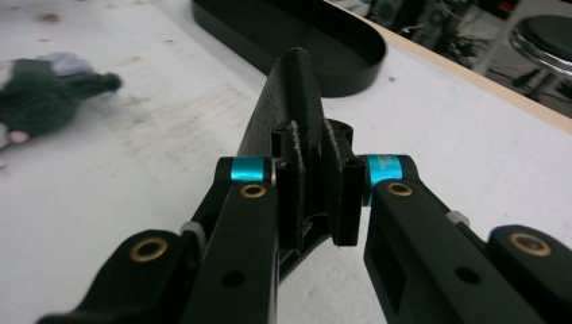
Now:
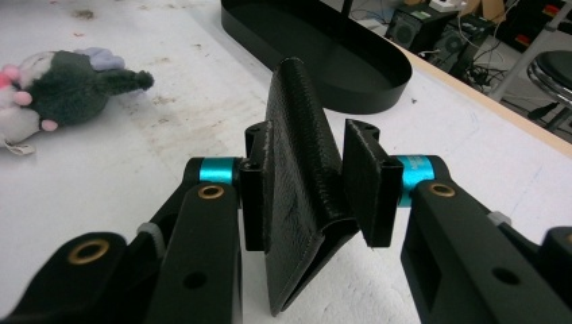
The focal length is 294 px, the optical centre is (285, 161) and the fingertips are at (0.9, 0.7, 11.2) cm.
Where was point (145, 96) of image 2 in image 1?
[117, 98]
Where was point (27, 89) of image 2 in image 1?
out of view
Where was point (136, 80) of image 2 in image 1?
[104, 82]
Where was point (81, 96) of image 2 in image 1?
[47, 104]
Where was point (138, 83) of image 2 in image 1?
[106, 85]
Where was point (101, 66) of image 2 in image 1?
[66, 72]
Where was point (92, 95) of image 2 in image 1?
[59, 101]
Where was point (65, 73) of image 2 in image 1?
[26, 82]
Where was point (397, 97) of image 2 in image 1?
[373, 77]
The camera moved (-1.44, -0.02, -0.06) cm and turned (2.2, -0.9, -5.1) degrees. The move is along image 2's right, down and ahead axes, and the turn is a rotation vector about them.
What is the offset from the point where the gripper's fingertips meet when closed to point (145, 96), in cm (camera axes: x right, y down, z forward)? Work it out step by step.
In image 1: (117, 98)
Lens distortion: small
Without the rotation = (117, 98) rotated by (-2.2, 0.9, 5.1) degrees = (130, 96)
Parallax in x = 130 - 145 = -15 px
Pixels from centre = 130 - 285 = -155 px
Depth = (focal length * move right - pixels from centre * move ahead) / parallax = (294 * (-1.44) - (-155) * (-0.06)) / (-15) = (-423.36 - 9.3) / (-15) = -432.66 / (-15) = 28.8 cm
Right of the camera: about -13.9 cm
Down from the camera: about -6.4 cm
From the fingertips = (right, down, depth) - fingertips = (-13.9, -6.4, 28.8) - (0.9, 0.7, 11.2) = (-14.8, -7.1, 17.6) cm
Would closing now pinch that exact spot? no
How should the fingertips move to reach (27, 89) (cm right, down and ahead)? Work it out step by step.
In image 1: out of view, so can't triangulate
Estimated depth: about 21.0 cm
Right of the camera: about -18.6 cm
Down from the camera: about -5.2 cm
From the fingertips = (right, down, depth) - fingertips = (-18.6, -5.2, 21.0) - (0.9, 0.7, 11.2) = (-19.5, -5.9, 9.8) cm
Would closing now pinch that exact spot? no
